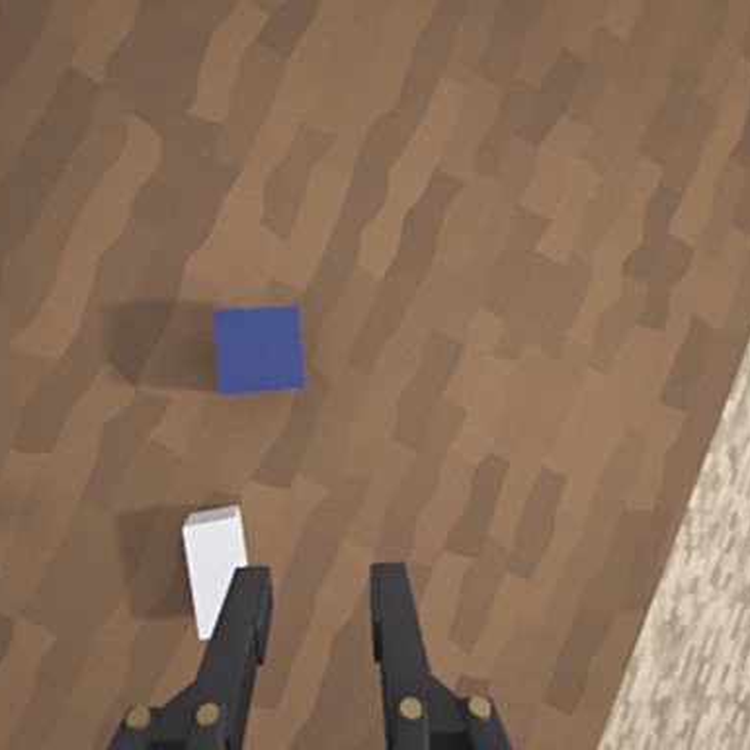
Looking at the wrist camera feed, what's the up/down separation between the block seen at (258, 350) and the gripper's pointing line? Round it.
Up by 5 centimetres.
Is the block seen at (213, 559) found on the right side of the jaws from the camera's view?
Nope.
What would it take, sideways and vertically, for the arm to point at pixel (145, 694)? Round it.
Left by 9 centimetres, down by 11 centimetres.
Along the gripper's pointing direction, would pixel (145, 694) lie beyond a 10 centimetres advance?
Nope.
Please estimate how far the block seen at (213, 559) lies ahead of the gripper tips along its pointing axis. Round it.
~5 centimetres.
left or right to line up w/ the block seen at (258, 350)?
Left.
Tell me whether the jaws would still fall short of pixel (635, 446) once pushed 20 centimetres along their axis.
Nope.
Please tell me the depth of the block seen at (258, 350) as seen from the camera. Round it.
~21 centimetres.
